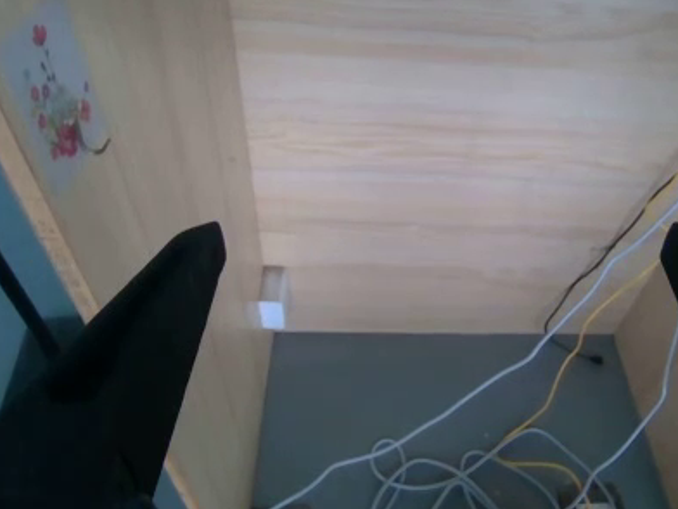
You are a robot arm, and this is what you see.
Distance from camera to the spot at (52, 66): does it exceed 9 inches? yes
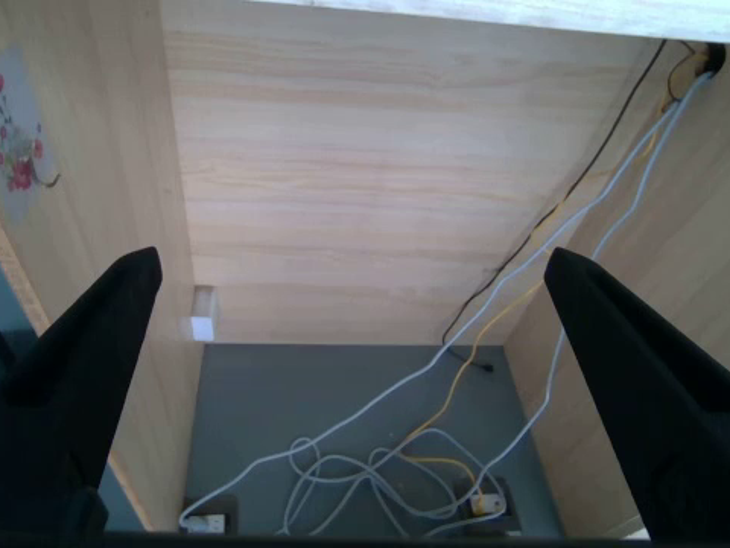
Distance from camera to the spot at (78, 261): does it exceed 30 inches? no
